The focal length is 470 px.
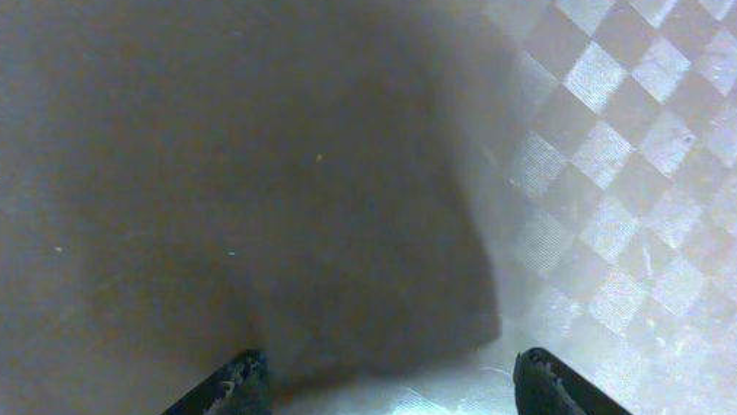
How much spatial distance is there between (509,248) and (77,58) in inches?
3.74

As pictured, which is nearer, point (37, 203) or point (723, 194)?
point (37, 203)

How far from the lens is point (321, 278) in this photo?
0.328 feet

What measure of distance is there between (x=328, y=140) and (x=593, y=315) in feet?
0.246

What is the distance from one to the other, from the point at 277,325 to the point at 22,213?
5.2 cm

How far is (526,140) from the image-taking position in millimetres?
105

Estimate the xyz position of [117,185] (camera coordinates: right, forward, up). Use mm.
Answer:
(-48, 92, 4)

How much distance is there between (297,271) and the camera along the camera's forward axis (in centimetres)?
9.9

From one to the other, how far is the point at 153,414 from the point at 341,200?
5.7 cm

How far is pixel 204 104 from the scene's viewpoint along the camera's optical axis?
9.4cm

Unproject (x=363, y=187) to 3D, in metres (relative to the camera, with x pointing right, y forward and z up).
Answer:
(-0.001, 0.100, 0.004)

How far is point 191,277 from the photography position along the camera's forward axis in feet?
0.315

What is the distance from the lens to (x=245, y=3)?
0.094m

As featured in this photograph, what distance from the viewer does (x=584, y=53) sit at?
0.106m

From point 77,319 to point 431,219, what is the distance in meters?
0.073

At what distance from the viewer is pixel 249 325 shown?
0.323 feet

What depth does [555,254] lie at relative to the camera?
0.108 meters

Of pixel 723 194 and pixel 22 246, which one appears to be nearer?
pixel 22 246

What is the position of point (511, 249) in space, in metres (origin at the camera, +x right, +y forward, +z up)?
(0.033, 0.106, -0.010)

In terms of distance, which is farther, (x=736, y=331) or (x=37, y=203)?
(x=736, y=331)

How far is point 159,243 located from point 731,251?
0.445 feet
